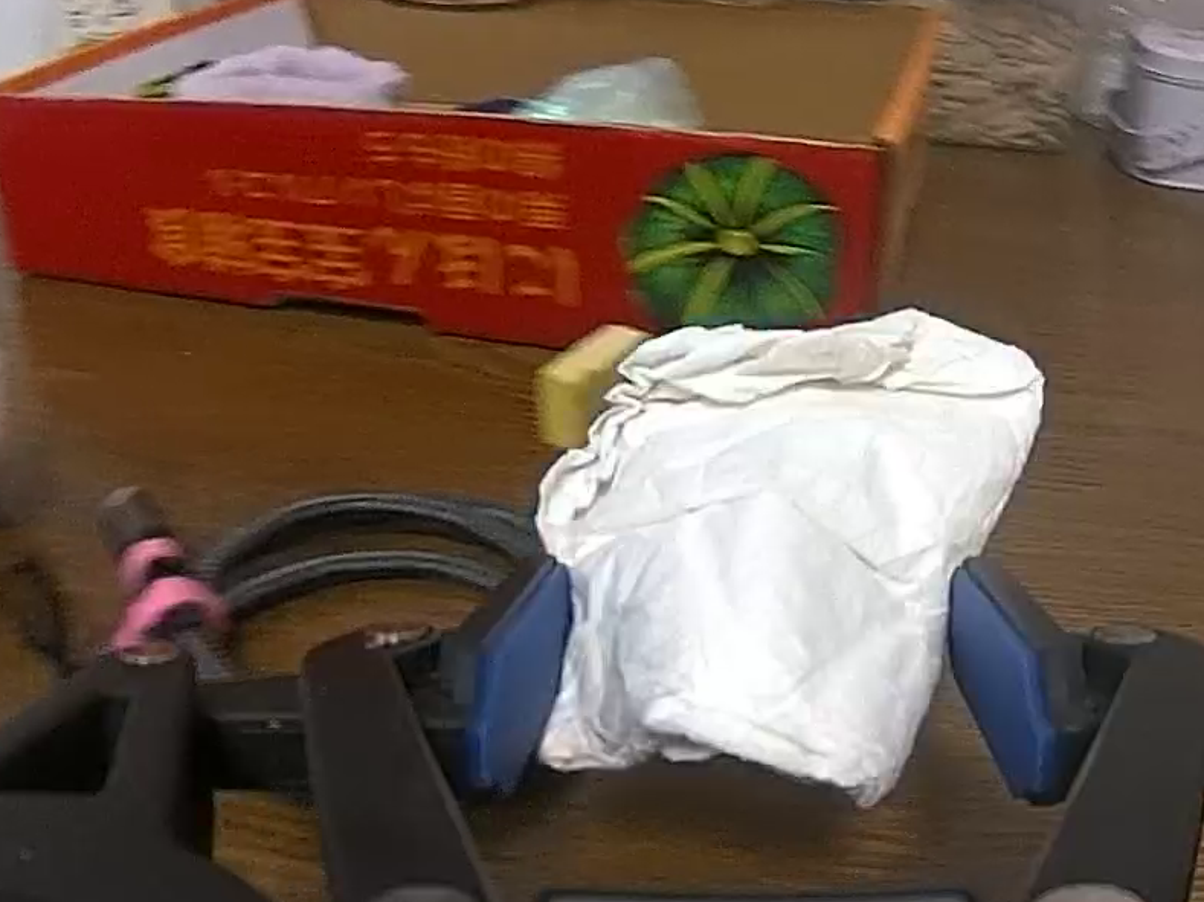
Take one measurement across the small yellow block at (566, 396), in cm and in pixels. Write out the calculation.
Real size ≈ 3.4 cm
Opposite edges: (541, 440), (609, 325)
Apparent size = √((609 - 541)² + (440 - 325)²) = 134 px
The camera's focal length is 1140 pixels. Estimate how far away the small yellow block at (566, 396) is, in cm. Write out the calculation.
Distance from the camera = focal length · real size / apparent size = 1140 · 3.4 / 134 = 28.9 cm
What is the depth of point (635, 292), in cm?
31.3
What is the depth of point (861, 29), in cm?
49.0
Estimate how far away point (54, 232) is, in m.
0.352
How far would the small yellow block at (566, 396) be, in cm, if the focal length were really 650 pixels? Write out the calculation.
Distance from the camera = focal length · real size / apparent size = 650 · 3.4 / 134 = 16.5 cm
